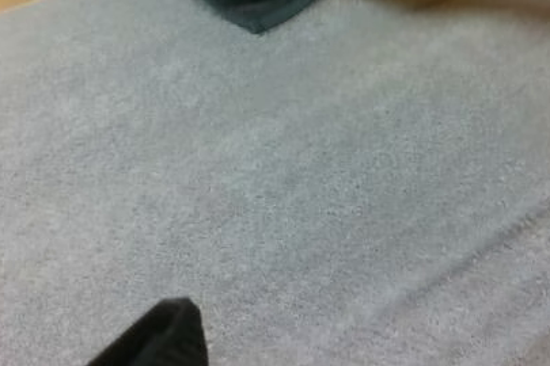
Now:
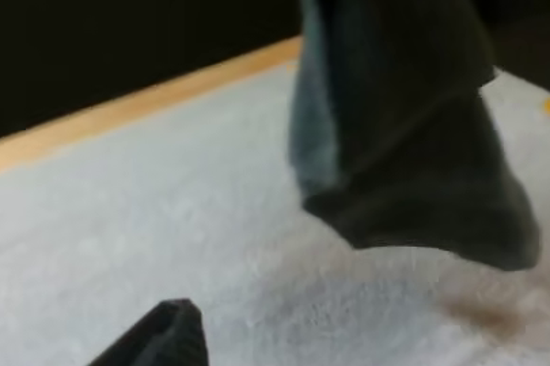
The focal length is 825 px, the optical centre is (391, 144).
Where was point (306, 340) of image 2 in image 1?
[312, 216]
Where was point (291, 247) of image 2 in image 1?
[293, 116]
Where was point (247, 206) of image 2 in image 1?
[244, 71]
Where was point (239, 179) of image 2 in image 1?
[234, 42]
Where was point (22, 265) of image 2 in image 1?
out of view
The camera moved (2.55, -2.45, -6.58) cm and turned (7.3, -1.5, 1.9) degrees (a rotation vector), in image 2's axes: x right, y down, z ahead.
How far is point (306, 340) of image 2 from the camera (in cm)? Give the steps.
In image 1: (312, 216)
Lens distortion: small
Corrected for the turn = (312, 216) rotated by (-7.3, 1.5, -1.9) degrees = (337, 326)
Parallax in x = 337 - 306 = 31 px
Pixels from centre = 337 - 391 = -54 px
Depth = (focal length · move right - pixels from centre · move ahead) / parallax = (825 · 2.55 - (-54) · (-6.58)) / 31 = (2103.75 - 355.32) / 31 = 1748.43 / 31 = 56.4 cm
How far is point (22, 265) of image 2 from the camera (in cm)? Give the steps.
In image 1: out of view, so can't triangulate
Estimated depth ≈ 63.2 cm
